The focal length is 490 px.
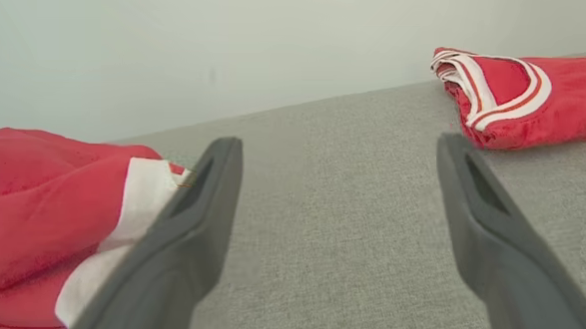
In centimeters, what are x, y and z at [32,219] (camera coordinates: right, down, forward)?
(-12.0, 2.5, 24.3)

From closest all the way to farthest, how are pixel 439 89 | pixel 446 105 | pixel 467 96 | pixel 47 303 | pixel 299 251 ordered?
pixel 47 303
pixel 299 251
pixel 467 96
pixel 446 105
pixel 439 89

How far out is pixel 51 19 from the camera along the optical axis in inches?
25.28

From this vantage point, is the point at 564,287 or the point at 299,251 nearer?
the point at 564,287

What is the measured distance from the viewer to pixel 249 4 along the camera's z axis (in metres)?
0.621

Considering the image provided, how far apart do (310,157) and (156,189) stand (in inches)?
5.96

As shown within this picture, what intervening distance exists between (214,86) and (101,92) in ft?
0.492

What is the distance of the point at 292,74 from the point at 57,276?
1.539 feet

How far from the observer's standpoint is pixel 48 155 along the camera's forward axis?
289mm

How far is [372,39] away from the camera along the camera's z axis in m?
0.633

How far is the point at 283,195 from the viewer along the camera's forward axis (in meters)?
0.338

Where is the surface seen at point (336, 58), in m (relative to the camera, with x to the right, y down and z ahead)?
(0.061, -0.145, 0.647)

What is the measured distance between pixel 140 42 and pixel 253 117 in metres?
0.254

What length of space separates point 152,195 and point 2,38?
0.535 m

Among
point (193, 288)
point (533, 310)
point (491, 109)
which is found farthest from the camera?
point (491, 109)

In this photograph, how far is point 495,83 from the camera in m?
0.367

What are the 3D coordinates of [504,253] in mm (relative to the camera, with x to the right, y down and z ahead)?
(34, 14, 75)

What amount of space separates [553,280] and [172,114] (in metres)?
0.664

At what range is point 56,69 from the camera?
0.672 meters

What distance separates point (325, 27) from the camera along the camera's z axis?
0.628 meters

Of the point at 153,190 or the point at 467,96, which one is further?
the point at 467,96

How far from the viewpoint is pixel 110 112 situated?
69.7 cm

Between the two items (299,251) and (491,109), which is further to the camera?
(491,109)
